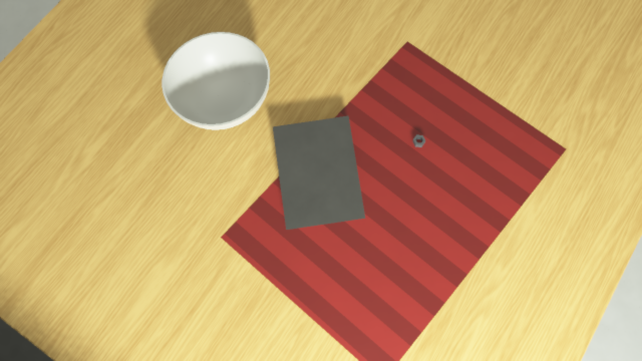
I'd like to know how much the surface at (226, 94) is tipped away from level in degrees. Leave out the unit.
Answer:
0
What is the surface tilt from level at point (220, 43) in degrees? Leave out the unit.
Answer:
71
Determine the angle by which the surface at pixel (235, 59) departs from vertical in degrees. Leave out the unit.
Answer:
39
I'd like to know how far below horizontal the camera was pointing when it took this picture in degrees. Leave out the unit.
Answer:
69
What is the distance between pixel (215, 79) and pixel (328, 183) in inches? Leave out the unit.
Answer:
10
